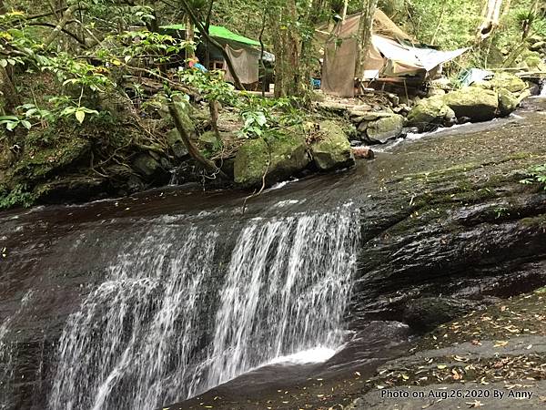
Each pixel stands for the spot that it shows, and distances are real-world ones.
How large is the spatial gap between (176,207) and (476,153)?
6.36m

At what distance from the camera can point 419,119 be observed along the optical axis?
43.8 feet

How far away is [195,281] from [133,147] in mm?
4833

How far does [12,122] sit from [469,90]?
14.8m

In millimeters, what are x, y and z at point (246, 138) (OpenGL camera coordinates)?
(-619, 1521, -9758)

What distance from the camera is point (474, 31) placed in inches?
1017

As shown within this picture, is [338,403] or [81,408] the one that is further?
[81,408]

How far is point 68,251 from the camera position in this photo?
713 centimetres

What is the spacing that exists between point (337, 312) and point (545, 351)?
288 centimetres

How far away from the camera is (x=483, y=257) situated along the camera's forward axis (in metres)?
6.00

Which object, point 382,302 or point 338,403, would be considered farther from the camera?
point 382,302

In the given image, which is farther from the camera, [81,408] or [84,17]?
[84,17]

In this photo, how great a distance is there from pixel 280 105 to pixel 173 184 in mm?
4605

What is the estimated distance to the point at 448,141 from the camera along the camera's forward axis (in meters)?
11.2

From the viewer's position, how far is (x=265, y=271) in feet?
21.6

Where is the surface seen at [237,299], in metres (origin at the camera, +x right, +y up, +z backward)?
(-0.53, -1.42, -6.40)

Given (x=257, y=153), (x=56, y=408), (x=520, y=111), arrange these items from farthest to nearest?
(x=520, y=111) > (x=257, y=153) > (x=56, y=408)

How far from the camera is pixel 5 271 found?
22.2 feet

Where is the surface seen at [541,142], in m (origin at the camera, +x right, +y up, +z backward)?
(5.77, 1.34, -9.09)

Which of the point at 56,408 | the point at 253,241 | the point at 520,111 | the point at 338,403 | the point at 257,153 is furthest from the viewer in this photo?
the point at 520,111

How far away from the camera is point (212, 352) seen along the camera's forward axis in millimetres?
6047

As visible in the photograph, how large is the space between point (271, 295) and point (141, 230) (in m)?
2.73

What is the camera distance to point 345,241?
6598 millimetres
